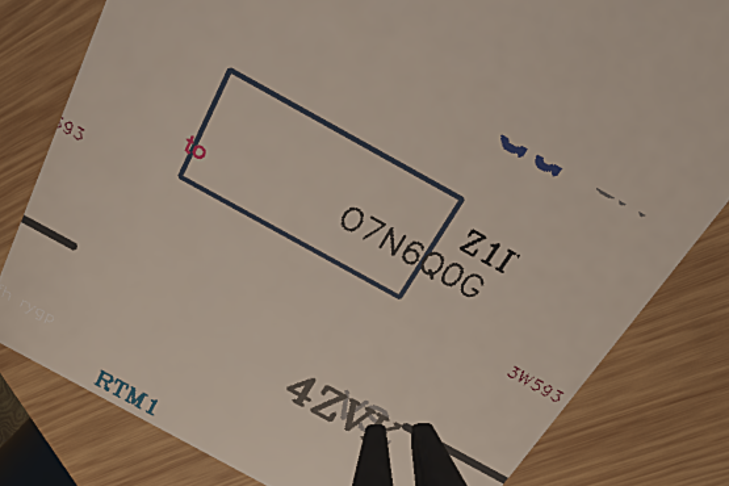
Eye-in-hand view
(1) From what the wrist cam shows, up or down to be dead-on pixel [711, 63]?
Solution: up
(2) Is the sheet of paper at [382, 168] at a distance of less than 0.2 metres from the tips of the gripper fingers?
Solution: yes
(3) How far sideways must you move the gripper to be aligned with pixel [711, 63]?
Solution: right 0.104 metres
